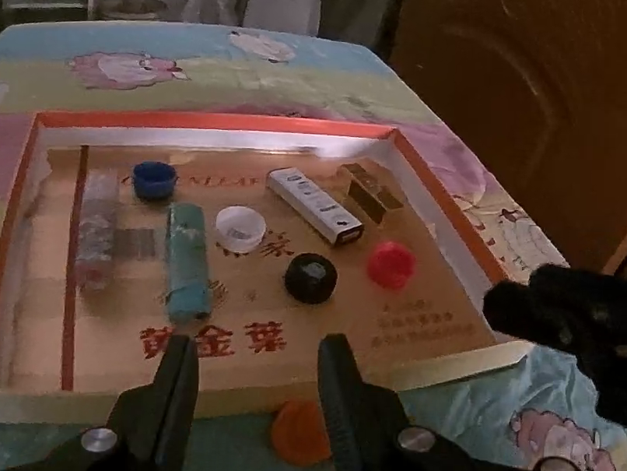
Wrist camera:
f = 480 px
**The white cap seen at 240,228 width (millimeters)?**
31 millimeters

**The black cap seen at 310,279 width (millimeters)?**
31 millimeters

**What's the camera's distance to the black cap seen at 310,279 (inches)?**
10.6 inches

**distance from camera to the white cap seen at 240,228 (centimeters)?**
28.9 centimeters

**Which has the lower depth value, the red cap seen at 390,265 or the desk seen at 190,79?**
The red cap

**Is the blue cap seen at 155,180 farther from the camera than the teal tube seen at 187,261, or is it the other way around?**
The blue cap

